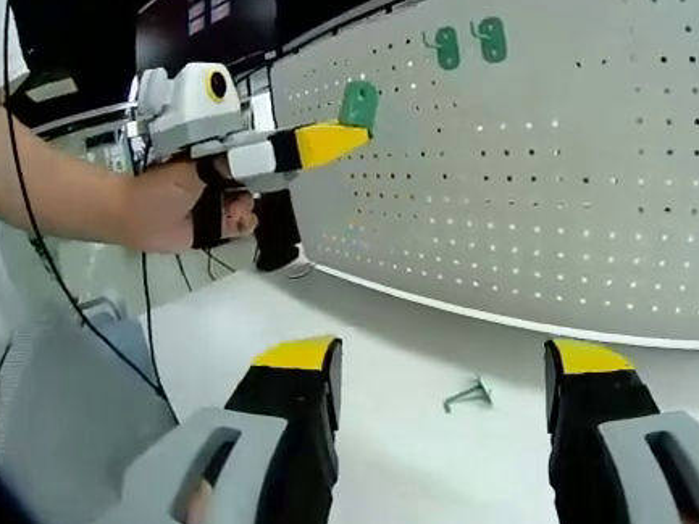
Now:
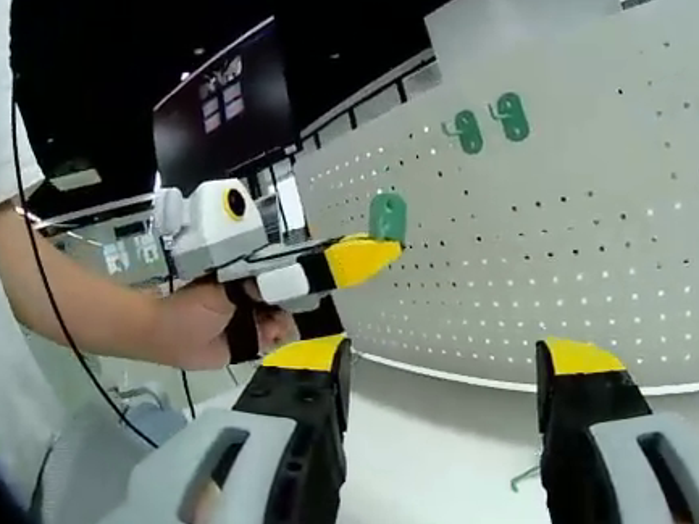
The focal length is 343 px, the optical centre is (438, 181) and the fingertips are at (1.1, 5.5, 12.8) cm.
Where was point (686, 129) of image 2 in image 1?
[660, 82]
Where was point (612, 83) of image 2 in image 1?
[595, 24]
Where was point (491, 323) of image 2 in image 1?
[443, 241]
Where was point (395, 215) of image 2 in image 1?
[366, 103]
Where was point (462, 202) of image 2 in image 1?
[431, 115]
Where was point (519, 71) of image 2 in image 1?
out of view
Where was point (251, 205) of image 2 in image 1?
[231, 89]
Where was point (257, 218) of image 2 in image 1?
[235, 102]
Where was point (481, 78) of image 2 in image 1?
out of view
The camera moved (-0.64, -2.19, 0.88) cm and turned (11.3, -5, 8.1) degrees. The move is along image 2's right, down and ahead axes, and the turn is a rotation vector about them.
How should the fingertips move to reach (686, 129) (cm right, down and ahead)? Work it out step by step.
Match in image 1: (660, 82)
Lens distortion: too large to triangulate
Estimated depth ≈ 21.7 cm
Right of the camera ≈ 19.8 cm
Down from the camera ≈ -4.2 cm
From the fingertips = (right, down, depth) − fingertips = (19.8, -4.2, 21.7) − (1.1, 5.5, 12.8) = (18.7, -9.7, 8.9) cm
Is that point where the fingertips would close? no
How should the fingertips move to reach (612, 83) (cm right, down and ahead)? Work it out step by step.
Match in image 1: (595, 24)
Lens distortion: too large to triangulate
Estimated depth ≈ 24.8 cm
Right of the camera ≈ 14.4 cm
Down from the camera ≈ -8.2 cm
From the fingertips = (right, down, depth) − fingertips = (14.4, -8.2, 24.8) − (1.1, 5.5, 12.8) = (13.3, -13.7, 12.0) cm
Is that point where the fingertips would close? no
